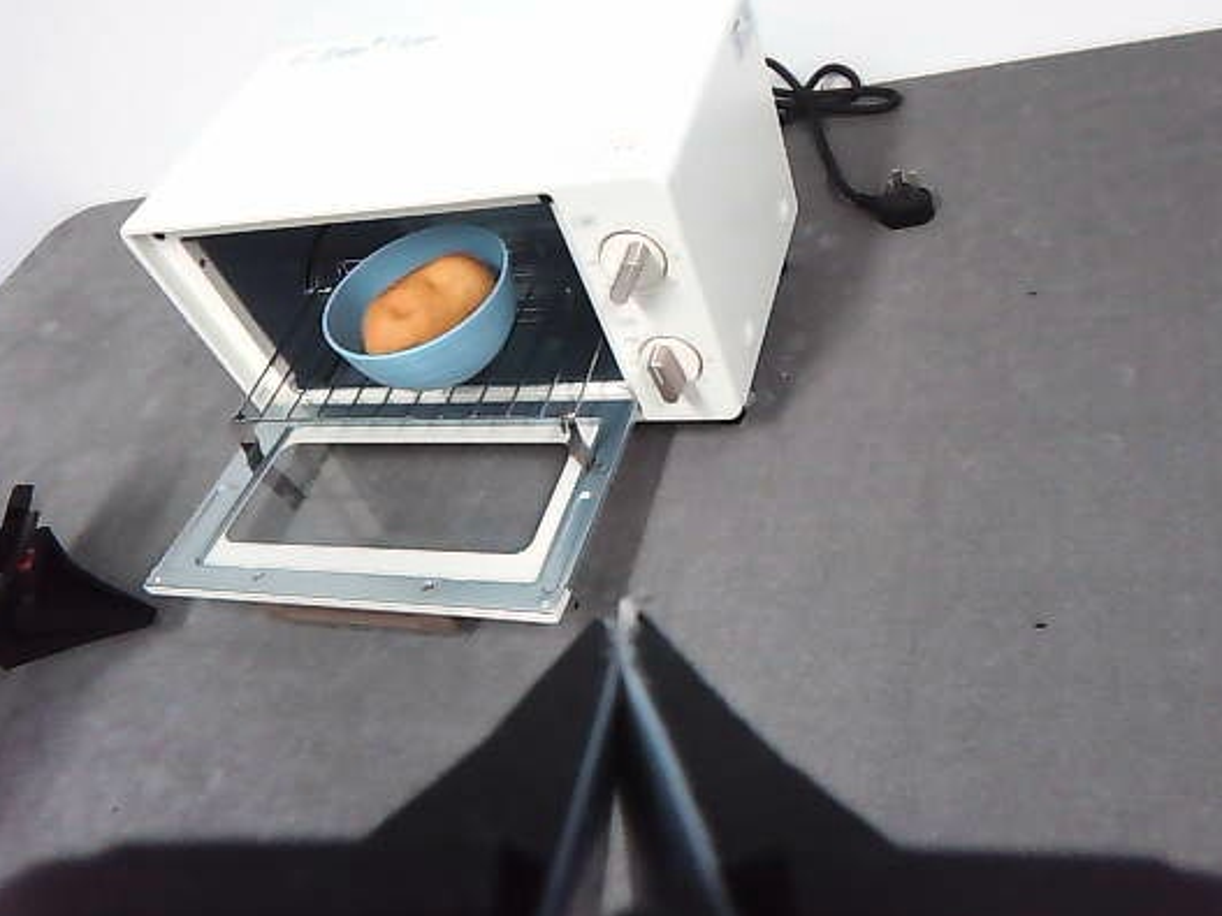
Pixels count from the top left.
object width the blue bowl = 12.4 centimeters
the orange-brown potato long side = 9.1 centimeters
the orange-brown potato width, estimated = 4.2 centimeters
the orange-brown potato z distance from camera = 63.4 centimeters
